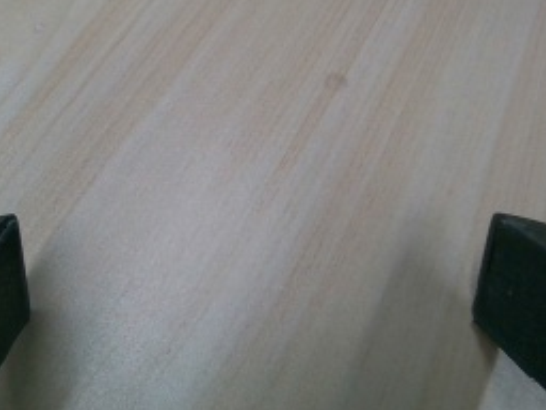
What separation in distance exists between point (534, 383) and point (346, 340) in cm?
3.7

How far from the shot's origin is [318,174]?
0.385 feet

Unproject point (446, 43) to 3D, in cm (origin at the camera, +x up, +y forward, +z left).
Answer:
(4.7, 14.2, -4.9)

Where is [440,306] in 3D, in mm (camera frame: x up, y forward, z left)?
(-22, 107, -36)

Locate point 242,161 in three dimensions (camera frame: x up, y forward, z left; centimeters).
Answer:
(1.1, 11.6, 0.8)

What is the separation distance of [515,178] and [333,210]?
0.047 meters

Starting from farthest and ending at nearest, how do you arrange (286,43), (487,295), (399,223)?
(286,43), (399,223), (487,295)

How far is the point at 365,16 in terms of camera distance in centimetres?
14.3

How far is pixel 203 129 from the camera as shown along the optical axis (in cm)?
11.9

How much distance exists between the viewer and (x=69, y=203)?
105 mm

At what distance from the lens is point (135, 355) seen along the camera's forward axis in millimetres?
93

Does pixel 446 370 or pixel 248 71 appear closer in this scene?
pixel 446 370

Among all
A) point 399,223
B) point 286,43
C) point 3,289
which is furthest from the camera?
point 286,43

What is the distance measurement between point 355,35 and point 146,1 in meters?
0.063

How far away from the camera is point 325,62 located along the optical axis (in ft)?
0.438

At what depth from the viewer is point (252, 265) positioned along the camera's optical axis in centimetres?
10.5

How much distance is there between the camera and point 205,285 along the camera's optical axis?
10.2cm

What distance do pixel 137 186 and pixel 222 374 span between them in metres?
0.048

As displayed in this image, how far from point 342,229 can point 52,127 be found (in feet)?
0.254

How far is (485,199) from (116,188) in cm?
8.9

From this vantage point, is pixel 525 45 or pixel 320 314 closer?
pixel 320 314

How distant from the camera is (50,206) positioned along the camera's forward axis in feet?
0.342

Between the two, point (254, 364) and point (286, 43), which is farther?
point (286, 43)
